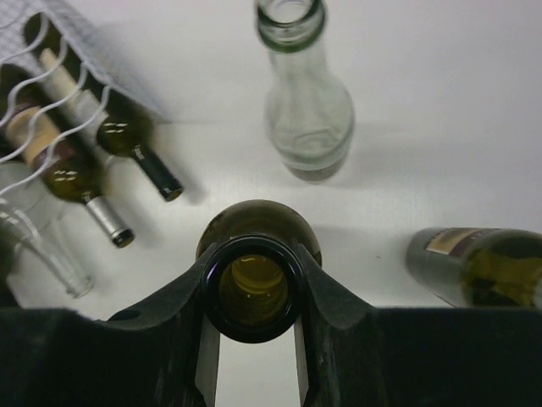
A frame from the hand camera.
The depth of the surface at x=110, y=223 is 41.5 cm.
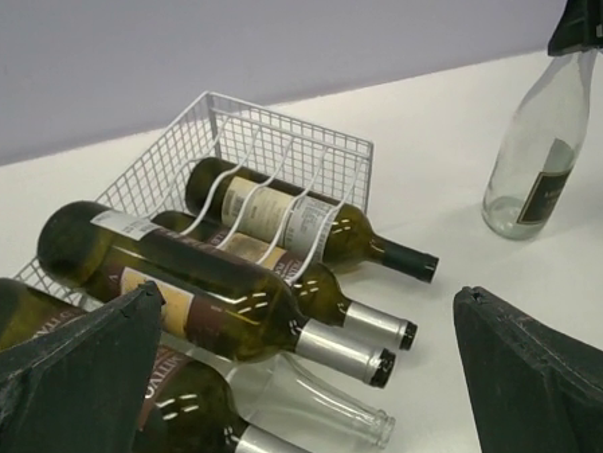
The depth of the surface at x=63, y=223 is 42.3 cm.
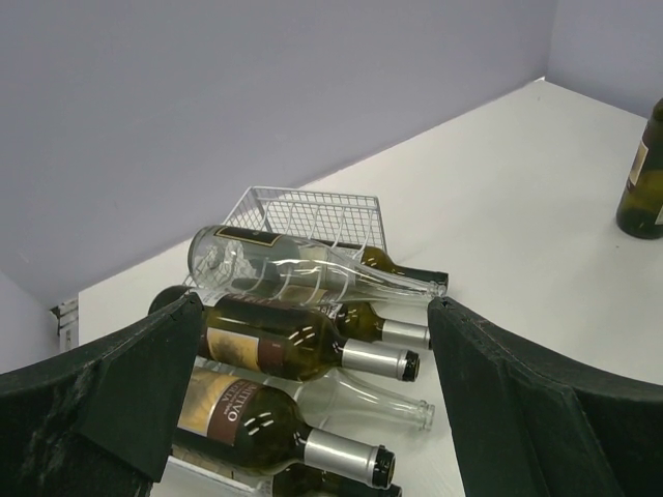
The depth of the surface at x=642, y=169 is 54.0 cm.
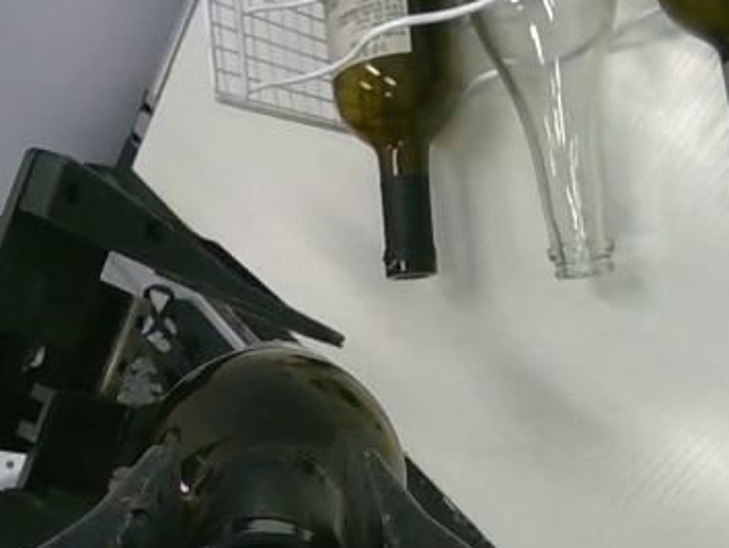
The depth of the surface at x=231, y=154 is 63.7 cm.
